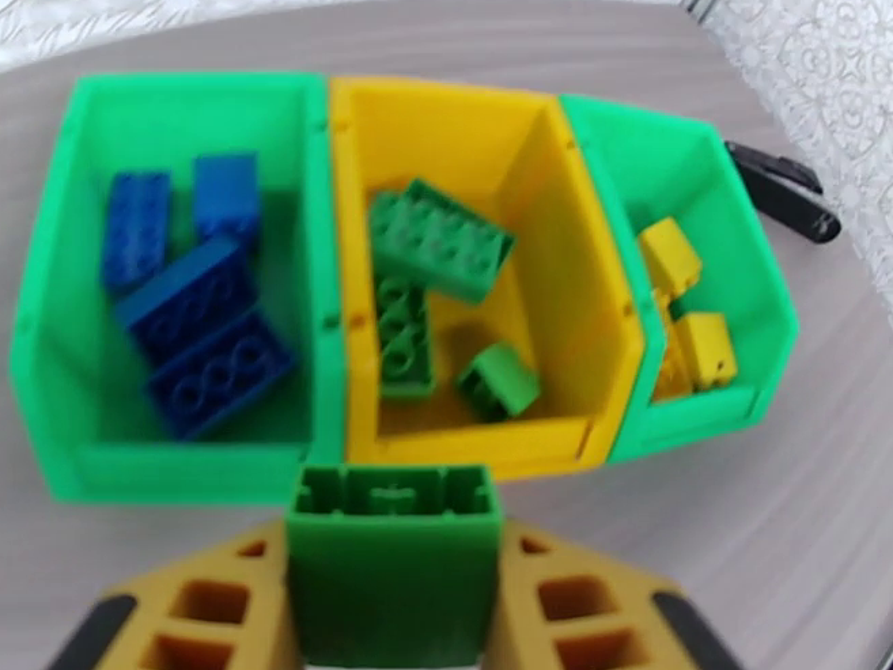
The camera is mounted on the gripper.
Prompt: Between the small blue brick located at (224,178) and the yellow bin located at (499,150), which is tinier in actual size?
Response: the small blue brick

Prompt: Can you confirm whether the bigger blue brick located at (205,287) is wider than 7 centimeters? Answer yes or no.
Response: no

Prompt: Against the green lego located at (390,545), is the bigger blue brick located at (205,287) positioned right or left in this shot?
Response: left

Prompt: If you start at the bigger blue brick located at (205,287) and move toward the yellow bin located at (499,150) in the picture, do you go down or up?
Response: up

